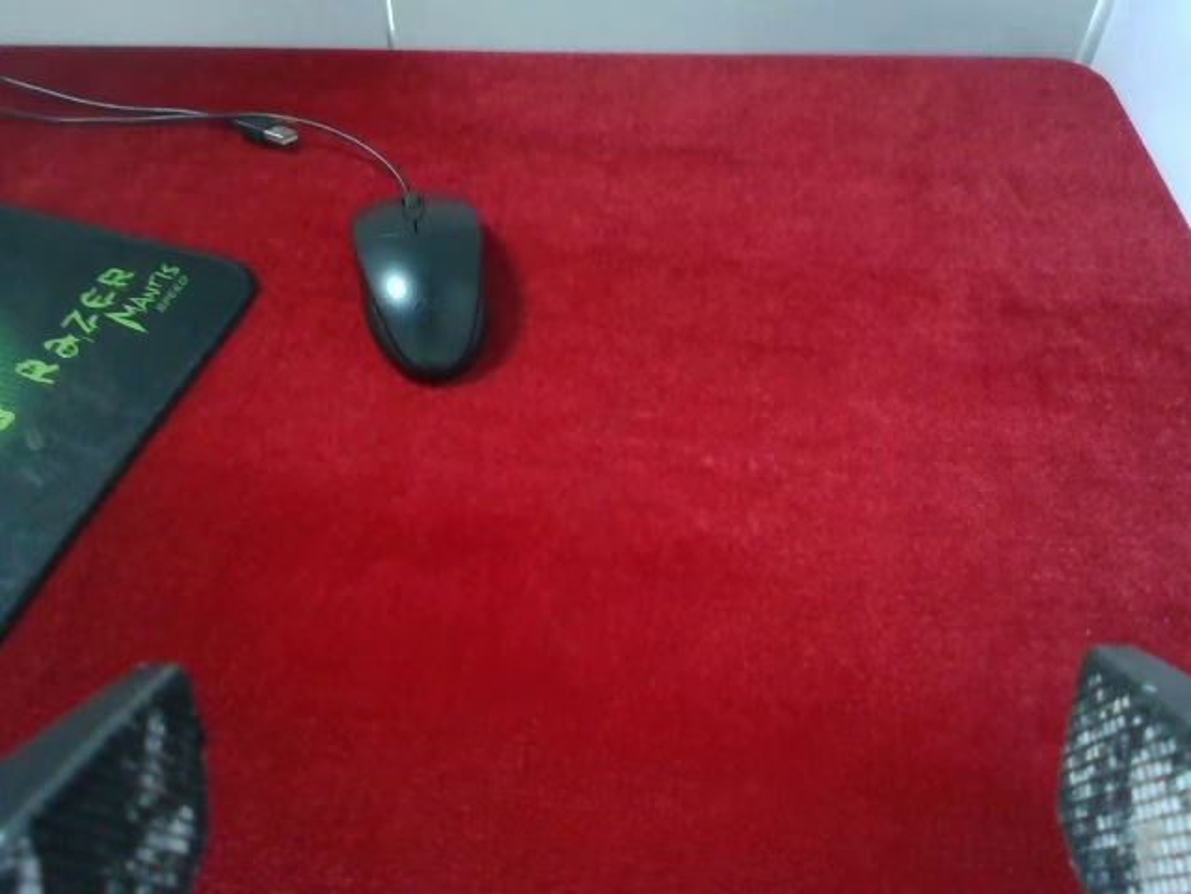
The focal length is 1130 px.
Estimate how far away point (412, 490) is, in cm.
44.6
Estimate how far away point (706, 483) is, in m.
0.453
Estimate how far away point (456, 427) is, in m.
0.468
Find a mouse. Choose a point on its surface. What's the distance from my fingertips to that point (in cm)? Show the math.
Where the fingertips would meet: pixel (622, 730), depth ≈ 12.0 cm
Mouse: pixel (419, 243), depth ≈ 48.5 cm
Forward = object depth − fingertip depth = 48.5 − 12.0 = 36.5 cm
Right of the fingertips ≈ -7.9 cm
Down from the fingertips ≈ -11.7 cm
Total distance = √(forward² + right² + down²) = √(36.5² + (-7.9)² + (-11.7)²) = 39.1 cm
